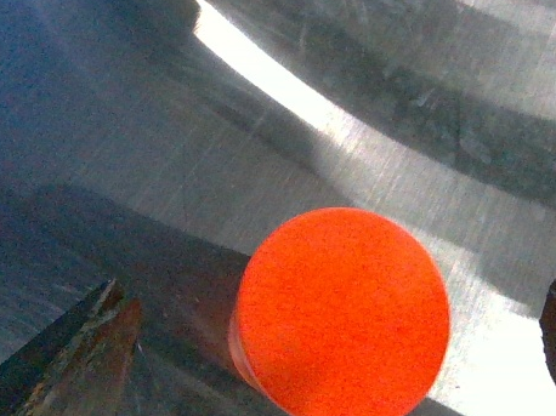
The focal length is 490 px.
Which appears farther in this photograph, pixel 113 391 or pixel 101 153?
pixel 101 153

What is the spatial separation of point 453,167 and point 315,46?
86 mm

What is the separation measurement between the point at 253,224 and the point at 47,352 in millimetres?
113

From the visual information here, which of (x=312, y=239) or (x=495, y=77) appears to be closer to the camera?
(x=312, y=239)

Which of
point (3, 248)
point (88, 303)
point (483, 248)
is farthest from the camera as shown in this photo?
point (483, 248)

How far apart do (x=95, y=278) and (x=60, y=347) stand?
3.90 inches

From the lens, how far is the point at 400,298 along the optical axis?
0.10m

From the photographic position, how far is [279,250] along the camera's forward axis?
102 mm

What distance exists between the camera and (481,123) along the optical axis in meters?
0.23

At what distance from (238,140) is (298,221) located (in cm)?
9.7

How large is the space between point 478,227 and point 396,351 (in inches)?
5.09

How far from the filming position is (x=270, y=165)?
0.20 metres

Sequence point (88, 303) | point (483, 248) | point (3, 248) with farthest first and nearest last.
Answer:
point (483, 248)
point (3, 248)
point (88, 303)

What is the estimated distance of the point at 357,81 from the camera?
0.23 m

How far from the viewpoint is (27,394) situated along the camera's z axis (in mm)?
70

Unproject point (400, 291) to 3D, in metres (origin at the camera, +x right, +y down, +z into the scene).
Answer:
(0.025, 0.017, 0.101)

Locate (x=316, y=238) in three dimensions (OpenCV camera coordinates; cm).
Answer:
(0.8, 0.6, 10.3)

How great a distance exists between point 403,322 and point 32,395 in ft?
0.22

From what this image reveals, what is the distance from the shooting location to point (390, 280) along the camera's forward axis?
0.10m

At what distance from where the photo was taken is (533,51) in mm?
253

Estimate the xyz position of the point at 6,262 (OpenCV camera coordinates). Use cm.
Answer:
(-8.8, 1.8, 16.2)

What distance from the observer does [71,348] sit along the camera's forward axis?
7.8 cm

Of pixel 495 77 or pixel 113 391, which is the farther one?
pixel 495 77
